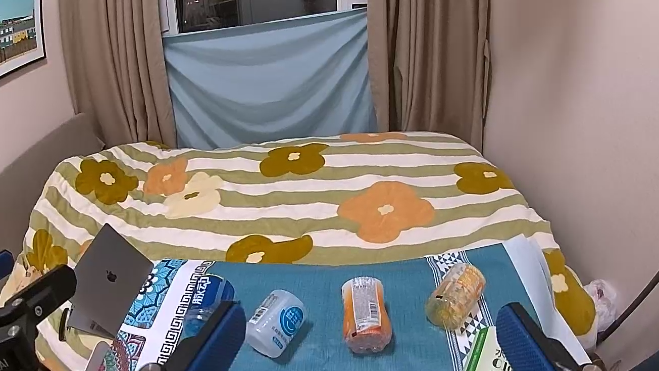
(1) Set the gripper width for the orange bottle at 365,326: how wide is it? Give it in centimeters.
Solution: ~5.2 centimeters.
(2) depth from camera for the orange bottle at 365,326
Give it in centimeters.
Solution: ~34.3 centimeters.
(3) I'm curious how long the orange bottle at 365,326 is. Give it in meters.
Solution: ~0.097 meters.
